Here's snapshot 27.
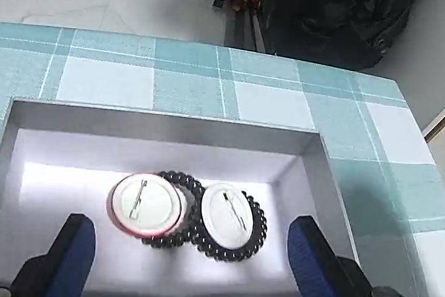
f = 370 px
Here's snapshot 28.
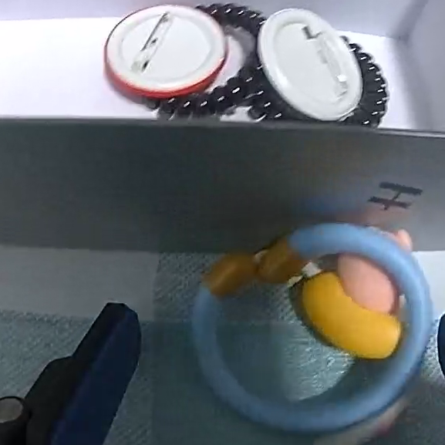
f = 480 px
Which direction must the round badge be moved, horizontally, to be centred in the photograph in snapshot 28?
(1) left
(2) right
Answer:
1
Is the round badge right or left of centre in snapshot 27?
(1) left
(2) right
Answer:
1
